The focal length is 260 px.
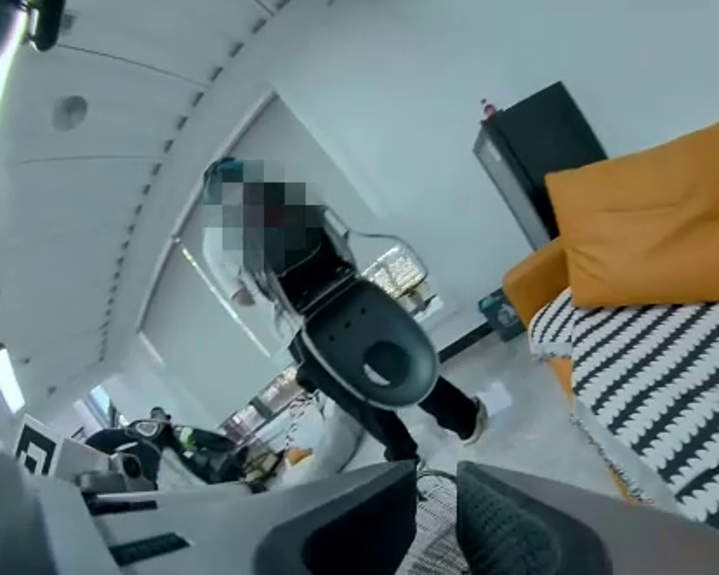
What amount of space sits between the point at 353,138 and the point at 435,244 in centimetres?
86.8

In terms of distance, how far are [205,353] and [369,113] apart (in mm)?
2775

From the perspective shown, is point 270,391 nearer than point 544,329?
No

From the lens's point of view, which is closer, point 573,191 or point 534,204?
point 573,191

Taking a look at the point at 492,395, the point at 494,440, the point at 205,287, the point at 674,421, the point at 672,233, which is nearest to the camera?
the point at 674,421

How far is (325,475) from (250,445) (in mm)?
1716

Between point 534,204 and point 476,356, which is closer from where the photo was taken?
point 534,204

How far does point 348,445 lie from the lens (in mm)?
1622

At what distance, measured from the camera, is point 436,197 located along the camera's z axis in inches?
62.30

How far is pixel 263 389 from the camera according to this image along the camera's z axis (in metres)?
2.774

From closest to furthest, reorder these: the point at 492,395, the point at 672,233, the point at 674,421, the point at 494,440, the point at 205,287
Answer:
the point at 674,421 < the point at 672,233 < the point at 494,440 < the point at 492,395 < the point at 205,287

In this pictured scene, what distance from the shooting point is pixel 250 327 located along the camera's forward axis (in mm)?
2624

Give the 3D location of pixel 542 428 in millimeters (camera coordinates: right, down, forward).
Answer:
(646, 501, 711)

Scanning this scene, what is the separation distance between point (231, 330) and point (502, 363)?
2.531 m

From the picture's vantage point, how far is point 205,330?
280.0cm

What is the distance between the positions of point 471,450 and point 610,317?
787mm

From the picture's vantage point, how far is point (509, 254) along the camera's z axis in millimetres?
1480

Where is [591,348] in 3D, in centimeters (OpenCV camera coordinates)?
(51.0, 11.9, 43.3)

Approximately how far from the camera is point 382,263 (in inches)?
79.60

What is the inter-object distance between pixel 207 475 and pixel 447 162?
3.228m

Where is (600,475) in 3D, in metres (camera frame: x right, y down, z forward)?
(0.636, 0.503, 0.407)

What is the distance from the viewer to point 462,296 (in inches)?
66.84

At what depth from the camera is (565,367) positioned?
1.603 ft
